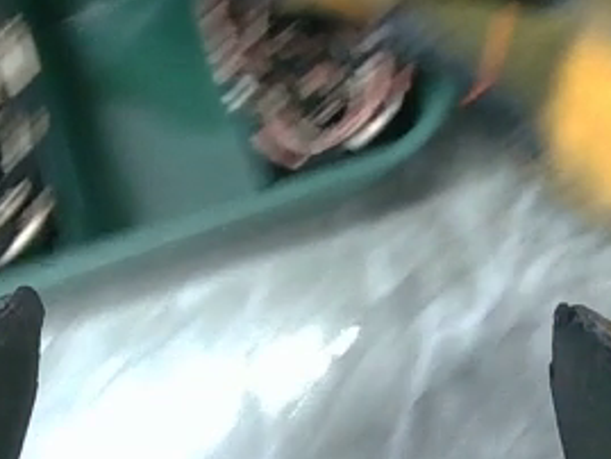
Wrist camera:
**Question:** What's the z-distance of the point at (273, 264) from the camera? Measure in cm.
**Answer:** Somewhere near 33.9cm.

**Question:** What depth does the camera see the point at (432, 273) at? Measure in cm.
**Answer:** I'd say 33.6cm.

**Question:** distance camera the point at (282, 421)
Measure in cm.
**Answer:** Its depth is about 32.9cm.

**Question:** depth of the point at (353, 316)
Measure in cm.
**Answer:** Close to 33.4cm.

